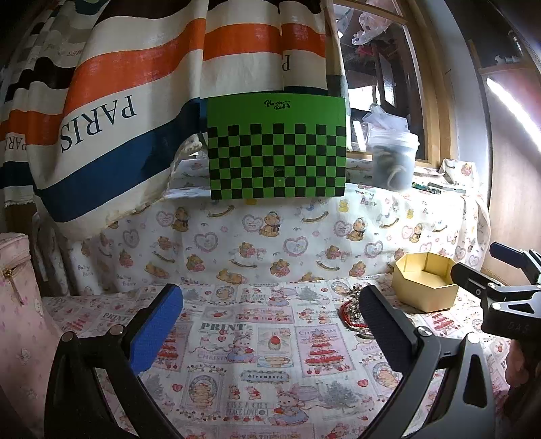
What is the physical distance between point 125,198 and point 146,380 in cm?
23.9

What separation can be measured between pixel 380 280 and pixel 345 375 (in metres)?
0.198

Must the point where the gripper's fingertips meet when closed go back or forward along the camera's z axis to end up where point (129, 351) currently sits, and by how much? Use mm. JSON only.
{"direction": "back", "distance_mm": 78}

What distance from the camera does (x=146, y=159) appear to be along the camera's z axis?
247mm

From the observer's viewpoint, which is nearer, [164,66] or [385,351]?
[385,351]

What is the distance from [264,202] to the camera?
0.281 m

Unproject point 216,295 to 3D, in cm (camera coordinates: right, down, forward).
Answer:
(-7.7, 10.4, 28.8)

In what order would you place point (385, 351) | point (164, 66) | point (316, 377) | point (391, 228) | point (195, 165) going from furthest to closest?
1. point (195, 165)
2. point (391, 228)
3. point (164, 66)
4. point (316, 377)
5. point (385, 351)

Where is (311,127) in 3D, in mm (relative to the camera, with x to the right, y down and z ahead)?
(52, -119, 229)

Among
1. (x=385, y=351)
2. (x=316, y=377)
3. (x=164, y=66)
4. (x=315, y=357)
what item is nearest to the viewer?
(x=385, y=351)

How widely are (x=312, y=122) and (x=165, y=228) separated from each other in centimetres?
25.4

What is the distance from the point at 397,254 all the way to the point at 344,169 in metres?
0.194

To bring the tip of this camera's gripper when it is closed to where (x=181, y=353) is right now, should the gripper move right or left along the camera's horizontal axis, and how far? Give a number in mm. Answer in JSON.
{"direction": "left", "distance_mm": 94}

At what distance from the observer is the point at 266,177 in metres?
0.250

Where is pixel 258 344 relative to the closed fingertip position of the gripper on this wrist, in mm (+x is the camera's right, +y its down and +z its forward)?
(-11, 93, 66)

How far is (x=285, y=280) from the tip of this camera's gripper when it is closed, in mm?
203

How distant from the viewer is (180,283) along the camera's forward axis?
1.040 feet

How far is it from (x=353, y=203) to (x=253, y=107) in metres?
0.191

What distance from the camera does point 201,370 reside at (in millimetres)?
161

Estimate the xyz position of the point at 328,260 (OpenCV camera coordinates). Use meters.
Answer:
(0.093, 0.055, 0.317)

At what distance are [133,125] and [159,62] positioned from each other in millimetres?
109

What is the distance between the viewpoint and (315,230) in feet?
0.983

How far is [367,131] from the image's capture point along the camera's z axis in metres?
0.435

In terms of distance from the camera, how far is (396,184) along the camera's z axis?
30.0 cm

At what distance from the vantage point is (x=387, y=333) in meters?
0.070

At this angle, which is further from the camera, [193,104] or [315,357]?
[193,104]

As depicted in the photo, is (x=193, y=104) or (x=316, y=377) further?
(x=193, y=104)
